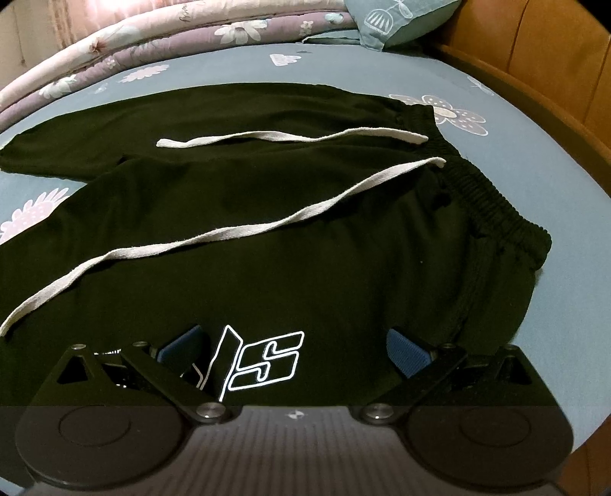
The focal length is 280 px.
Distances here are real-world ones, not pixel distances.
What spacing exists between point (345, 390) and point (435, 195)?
0.158 m

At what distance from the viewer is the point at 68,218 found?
18.9 centimetres

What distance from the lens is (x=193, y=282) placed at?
0.158 metres

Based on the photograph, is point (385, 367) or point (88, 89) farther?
point (88, 89)

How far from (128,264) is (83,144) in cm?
29.9

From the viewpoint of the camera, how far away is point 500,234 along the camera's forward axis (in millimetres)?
169

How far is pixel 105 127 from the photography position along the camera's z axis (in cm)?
32.8

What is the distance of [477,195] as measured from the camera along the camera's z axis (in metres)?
0.187

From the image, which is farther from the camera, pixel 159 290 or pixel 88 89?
pixel 88 89

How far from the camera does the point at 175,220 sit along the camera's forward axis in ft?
0.616

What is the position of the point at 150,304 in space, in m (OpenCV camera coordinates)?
(-0.087, 0.026, 0.148)

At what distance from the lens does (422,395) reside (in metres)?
0.062

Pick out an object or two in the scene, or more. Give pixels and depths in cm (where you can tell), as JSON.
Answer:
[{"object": "blue pillow", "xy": [397, 19]}, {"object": "blue flowered bed sheet", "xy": [515, 160], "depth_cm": 27.8}, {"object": "folded quilt", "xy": [150, 34]}, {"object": "white outlined logo", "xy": [264, 362], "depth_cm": 13.1}]

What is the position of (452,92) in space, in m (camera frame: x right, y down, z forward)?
(0.314, -0.344, 0.438)

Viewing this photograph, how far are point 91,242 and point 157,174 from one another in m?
0.078

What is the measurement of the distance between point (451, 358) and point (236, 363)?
0.097m

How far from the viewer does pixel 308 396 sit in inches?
4.78
